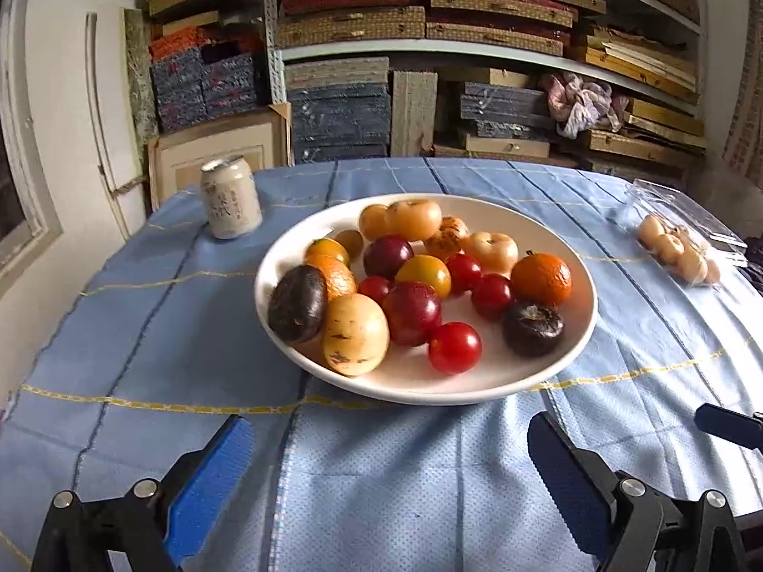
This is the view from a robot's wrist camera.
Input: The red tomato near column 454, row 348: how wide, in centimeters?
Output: Roughly 3.2 cm.
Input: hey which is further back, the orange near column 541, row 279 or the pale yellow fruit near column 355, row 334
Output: The orange.
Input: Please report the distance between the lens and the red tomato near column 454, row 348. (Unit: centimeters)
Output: Roughly 18.7 cm.
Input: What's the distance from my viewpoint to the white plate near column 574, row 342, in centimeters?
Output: Roughly 18.8 cm.
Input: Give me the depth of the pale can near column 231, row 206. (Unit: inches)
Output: Roughly 13.2 in.
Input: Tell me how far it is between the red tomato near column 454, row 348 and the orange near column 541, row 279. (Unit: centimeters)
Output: Roughly 8.6 cm.
